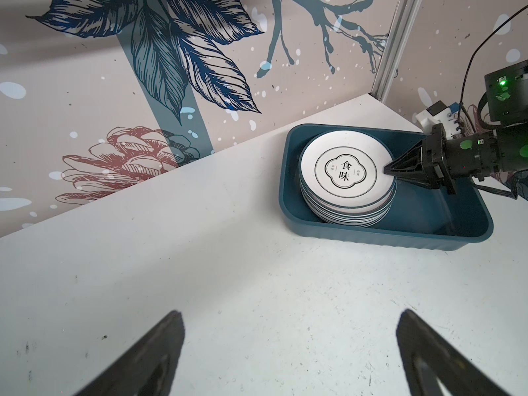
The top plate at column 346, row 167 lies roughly 38.2 centimeters from the fingertips.
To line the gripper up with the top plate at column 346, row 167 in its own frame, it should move 11.9 centimeters to the right and 7.0 centimeters down.
